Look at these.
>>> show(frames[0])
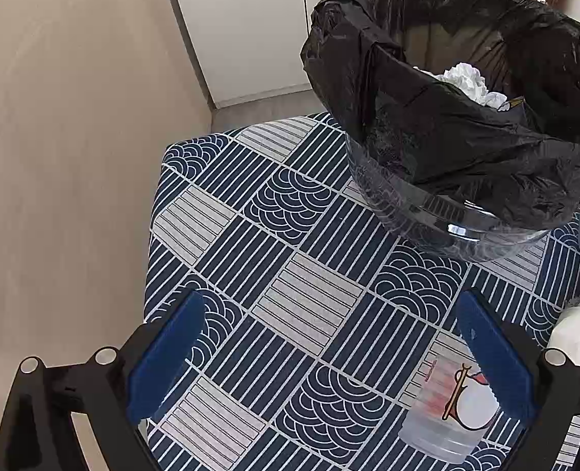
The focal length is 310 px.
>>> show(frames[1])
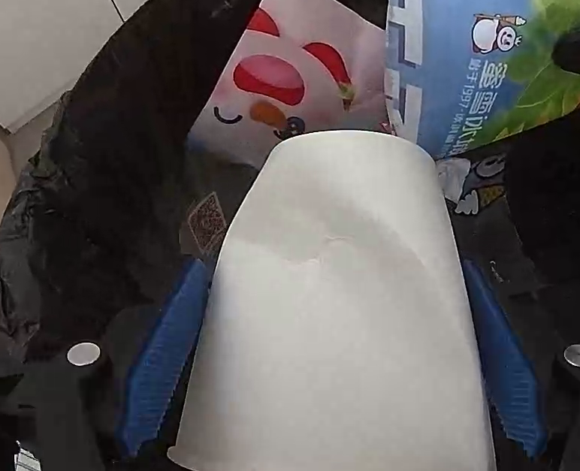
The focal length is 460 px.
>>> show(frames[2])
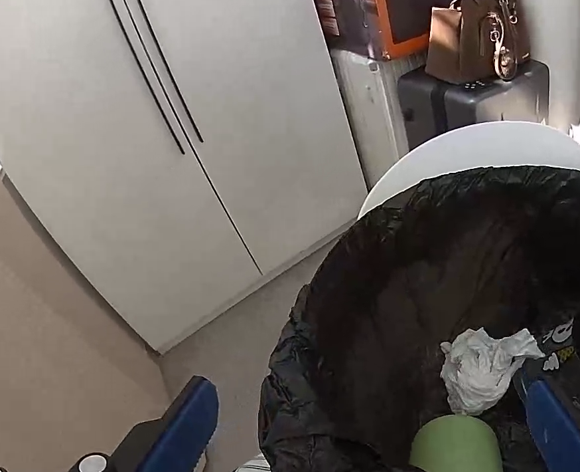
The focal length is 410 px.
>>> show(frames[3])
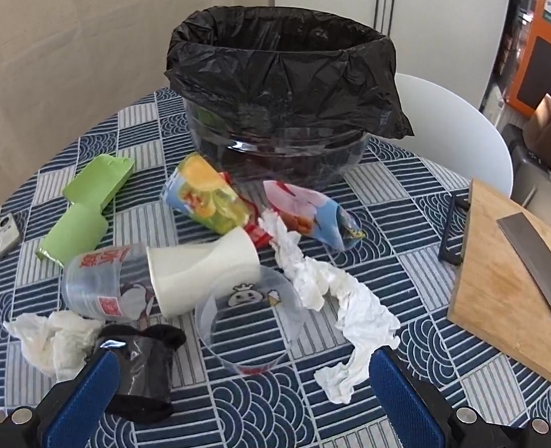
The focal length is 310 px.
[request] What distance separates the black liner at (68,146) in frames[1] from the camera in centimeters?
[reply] 12.6 cm
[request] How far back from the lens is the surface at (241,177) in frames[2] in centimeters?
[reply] 127.2 cm
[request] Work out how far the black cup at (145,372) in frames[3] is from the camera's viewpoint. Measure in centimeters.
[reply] 18.6 cm
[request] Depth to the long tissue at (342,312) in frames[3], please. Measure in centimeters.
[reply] 25.8 cm
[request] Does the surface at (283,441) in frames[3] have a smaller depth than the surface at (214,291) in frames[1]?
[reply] no
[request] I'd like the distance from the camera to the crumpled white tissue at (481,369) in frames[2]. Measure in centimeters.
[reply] 25.1 cm
